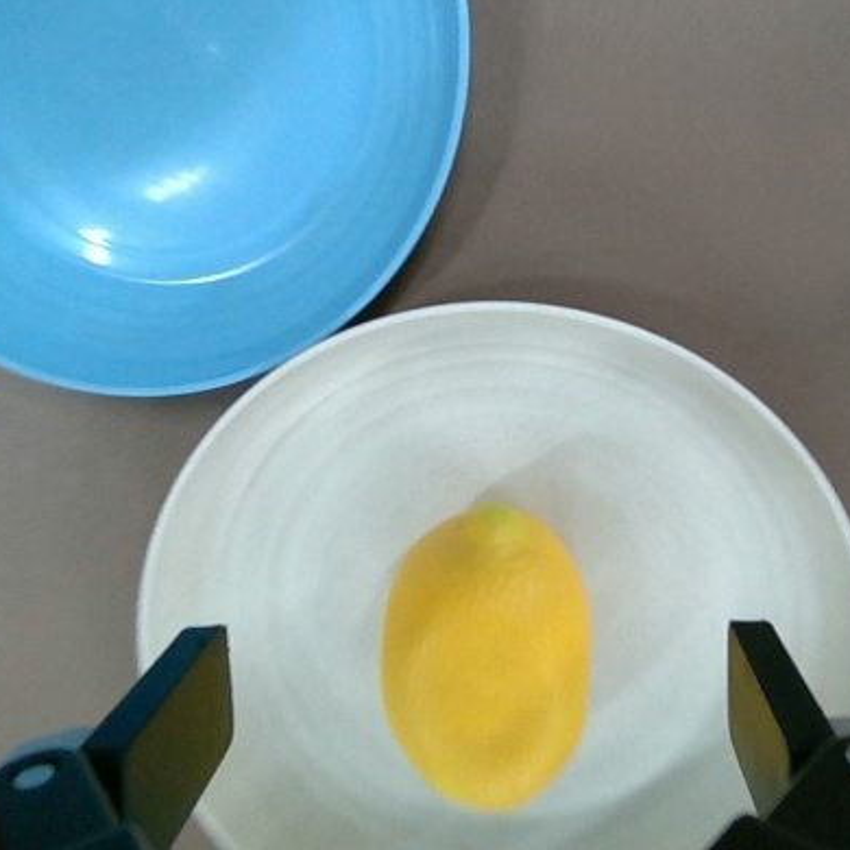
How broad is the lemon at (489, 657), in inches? My estimate is 2.2in.
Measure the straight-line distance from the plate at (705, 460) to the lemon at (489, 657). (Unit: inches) Somewhere around 3.5in.
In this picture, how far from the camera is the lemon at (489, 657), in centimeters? The lemon at (489, 657) sits about 22.1cm away.
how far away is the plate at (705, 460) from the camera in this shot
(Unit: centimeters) The camera is 26.2cm from the plate at (705, 460).
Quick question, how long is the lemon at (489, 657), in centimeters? Approximately 8.2cm.
